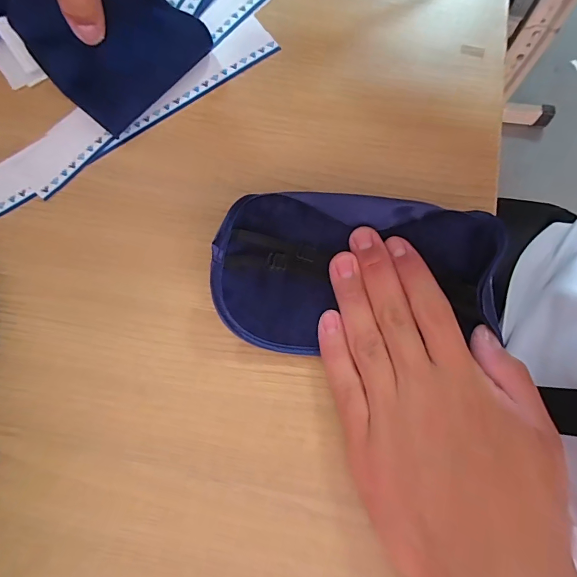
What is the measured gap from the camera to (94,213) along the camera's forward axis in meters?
0.234

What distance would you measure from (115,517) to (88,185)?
191 millimetres

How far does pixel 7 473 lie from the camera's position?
203 mm

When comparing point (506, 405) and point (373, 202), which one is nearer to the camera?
point (506, 405)

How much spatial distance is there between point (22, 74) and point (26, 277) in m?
0.138

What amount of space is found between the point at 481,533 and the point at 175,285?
0.627 ft

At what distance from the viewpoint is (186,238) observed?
0.756 feet

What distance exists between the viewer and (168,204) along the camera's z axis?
236mm

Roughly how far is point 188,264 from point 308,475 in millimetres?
135

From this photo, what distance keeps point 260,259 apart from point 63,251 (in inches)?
4.75

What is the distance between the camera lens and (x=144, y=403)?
0.687ft

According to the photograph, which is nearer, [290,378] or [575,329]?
[290,378]

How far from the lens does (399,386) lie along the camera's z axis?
0.189m

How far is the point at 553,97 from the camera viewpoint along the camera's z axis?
1218 mm

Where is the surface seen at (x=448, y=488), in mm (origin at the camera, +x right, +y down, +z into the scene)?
(70, 88, 167)

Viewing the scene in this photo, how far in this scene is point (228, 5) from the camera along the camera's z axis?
0.268 m

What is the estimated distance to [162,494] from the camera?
201mm

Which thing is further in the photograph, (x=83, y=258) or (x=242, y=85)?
(x=242, y=85)

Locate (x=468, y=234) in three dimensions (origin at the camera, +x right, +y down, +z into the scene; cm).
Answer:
(10.0, -3.0, 21.1)

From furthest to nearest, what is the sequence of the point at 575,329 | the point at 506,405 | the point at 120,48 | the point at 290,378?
1. the point at 575,329
2. the point at 120,48
3. the point at 290,378
4. the point at 506,405

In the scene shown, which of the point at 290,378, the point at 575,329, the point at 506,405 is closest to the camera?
the point at 506,405

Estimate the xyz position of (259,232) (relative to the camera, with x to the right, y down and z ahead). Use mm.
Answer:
(-16, -31, 212)

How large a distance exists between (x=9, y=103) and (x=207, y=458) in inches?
10.21
